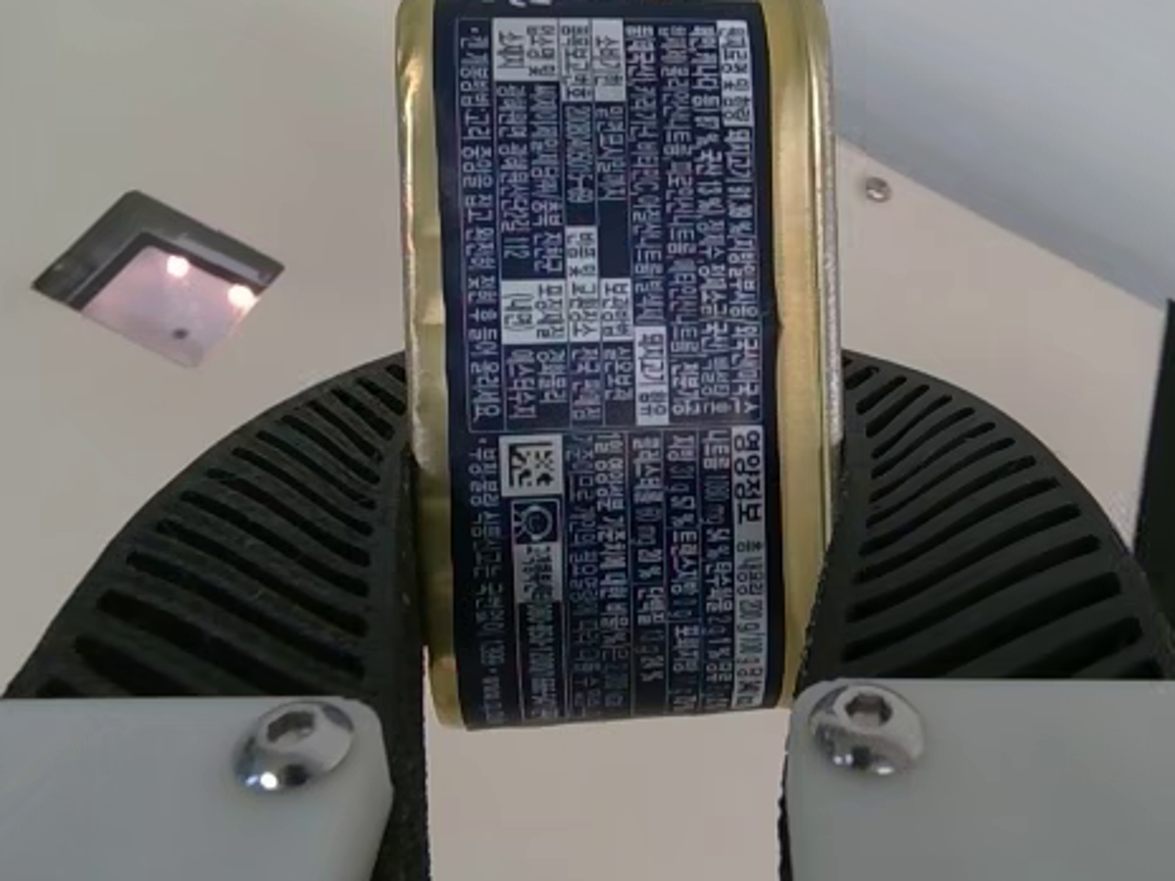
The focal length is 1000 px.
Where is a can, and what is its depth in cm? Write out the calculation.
Position in the image: (621, 256)
Edge pixels: (407, 359), (838, 342)
Size in pixels = √((838 − 407)² + (359 − 342)²) = 431 px
Real size ≈ 4.5 cm
Distance from the camera = focal length × real size ÷ size in pixels = 1000 × 4.5 ÷ 431 = 10.4 cm
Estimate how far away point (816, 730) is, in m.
0.06
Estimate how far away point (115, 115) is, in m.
0.37
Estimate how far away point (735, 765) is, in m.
0.32
